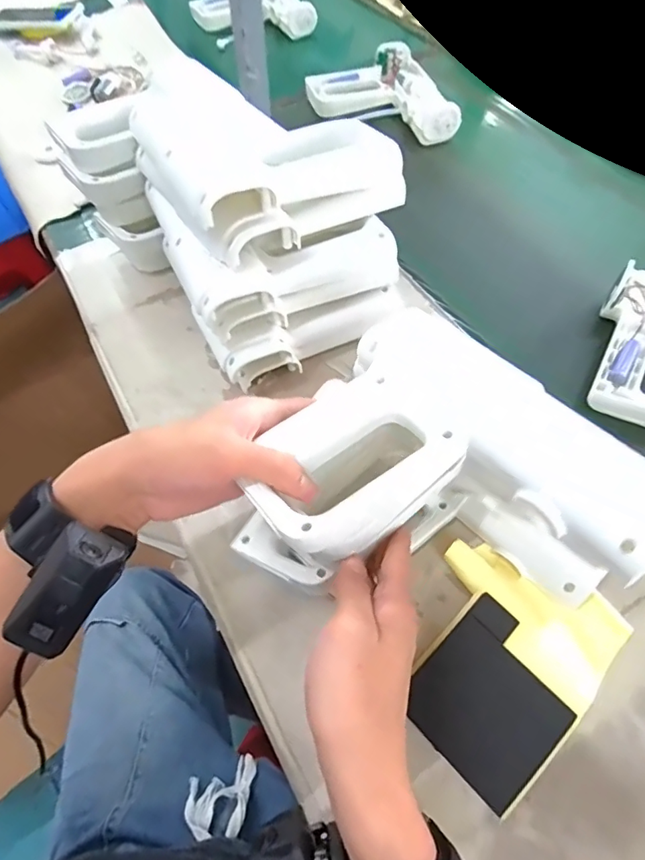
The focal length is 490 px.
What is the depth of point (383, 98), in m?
0.72
